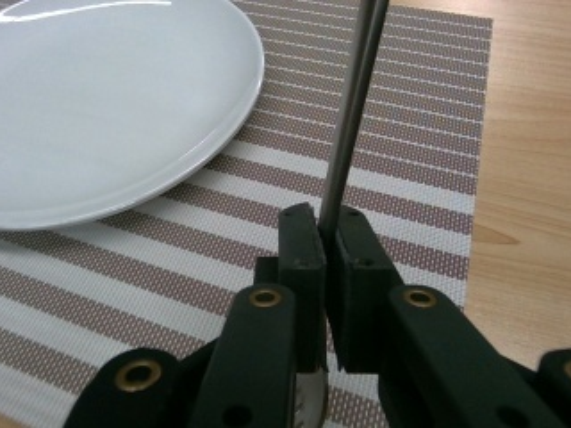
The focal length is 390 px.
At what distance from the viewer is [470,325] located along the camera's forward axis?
0.064 metres

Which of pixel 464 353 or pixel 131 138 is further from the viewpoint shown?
pixel 131 138

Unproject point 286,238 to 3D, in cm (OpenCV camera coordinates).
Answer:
(0.0, 0.6, 8.9)

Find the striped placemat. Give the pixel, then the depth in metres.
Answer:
[434, 125], 0.207 metres

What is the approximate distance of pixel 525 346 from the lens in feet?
0.481

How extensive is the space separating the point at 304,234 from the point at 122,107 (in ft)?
0.575

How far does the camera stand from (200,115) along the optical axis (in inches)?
8.32

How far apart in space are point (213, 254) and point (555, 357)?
0.136 metres

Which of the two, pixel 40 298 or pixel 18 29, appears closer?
pixel 40 298

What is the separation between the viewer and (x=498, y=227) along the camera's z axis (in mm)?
174

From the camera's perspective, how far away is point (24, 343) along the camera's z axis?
0.510 ft

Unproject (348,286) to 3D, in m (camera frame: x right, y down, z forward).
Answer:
(0.012, 0.014, 0.076)

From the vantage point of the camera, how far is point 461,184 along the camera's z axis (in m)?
0.187

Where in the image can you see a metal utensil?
(352,107)

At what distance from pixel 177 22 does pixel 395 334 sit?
0.253m

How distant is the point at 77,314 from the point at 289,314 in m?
0.131

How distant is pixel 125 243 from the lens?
0.583 feet

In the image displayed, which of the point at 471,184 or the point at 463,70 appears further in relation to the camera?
the point at 463,70

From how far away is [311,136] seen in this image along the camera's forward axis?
207 mm
